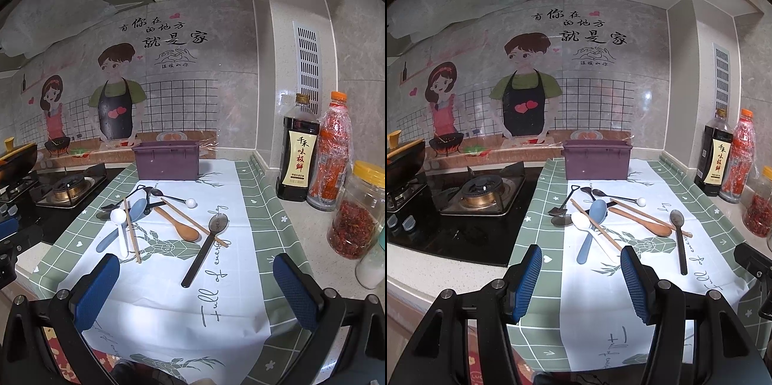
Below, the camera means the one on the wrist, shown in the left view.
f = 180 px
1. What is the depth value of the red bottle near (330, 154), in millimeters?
312 millimeters
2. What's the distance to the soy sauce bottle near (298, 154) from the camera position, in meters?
0.363 meters
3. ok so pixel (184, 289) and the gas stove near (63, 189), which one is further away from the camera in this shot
the gas stove near (63, 189)
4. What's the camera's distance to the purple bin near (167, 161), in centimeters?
51.1 centimeters
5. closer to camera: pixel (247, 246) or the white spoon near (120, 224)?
pixel (247, 246)
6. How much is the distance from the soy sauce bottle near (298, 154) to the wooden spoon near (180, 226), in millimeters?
307 millimeters
